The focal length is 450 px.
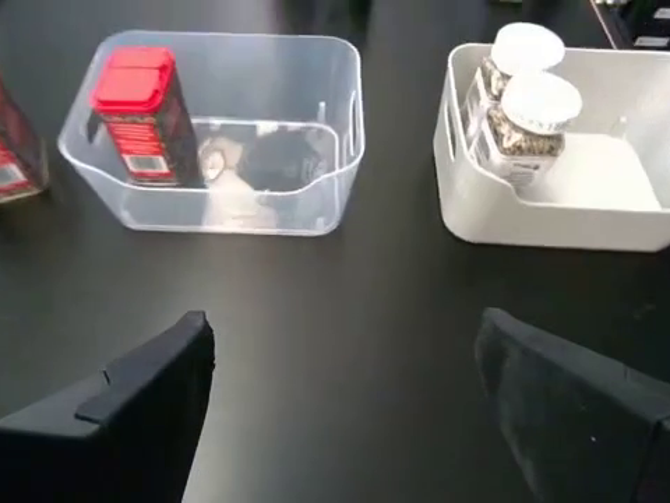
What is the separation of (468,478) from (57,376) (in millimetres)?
270

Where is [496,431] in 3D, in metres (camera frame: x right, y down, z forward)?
(0.102, 0.114, 0.293)

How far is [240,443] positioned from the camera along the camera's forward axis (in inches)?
10.80

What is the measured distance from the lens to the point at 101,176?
287mm

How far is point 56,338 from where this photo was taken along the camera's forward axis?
0.299 meters

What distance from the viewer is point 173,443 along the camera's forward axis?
78 mm

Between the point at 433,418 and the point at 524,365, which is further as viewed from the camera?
the point at 433,418

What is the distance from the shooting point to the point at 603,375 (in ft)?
0.244

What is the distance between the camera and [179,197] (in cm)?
30.7

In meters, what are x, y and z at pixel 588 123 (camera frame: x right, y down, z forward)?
(0.227, -0.115, 0.424)

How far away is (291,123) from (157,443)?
36.3 cm

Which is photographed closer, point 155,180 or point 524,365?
point 524,365

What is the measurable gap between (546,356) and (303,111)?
34.8cm

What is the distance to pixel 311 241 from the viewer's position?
1.193 feet

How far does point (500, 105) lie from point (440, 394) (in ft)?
0.641

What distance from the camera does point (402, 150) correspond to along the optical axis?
16.88 inches

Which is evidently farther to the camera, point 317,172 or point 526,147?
point 317,172
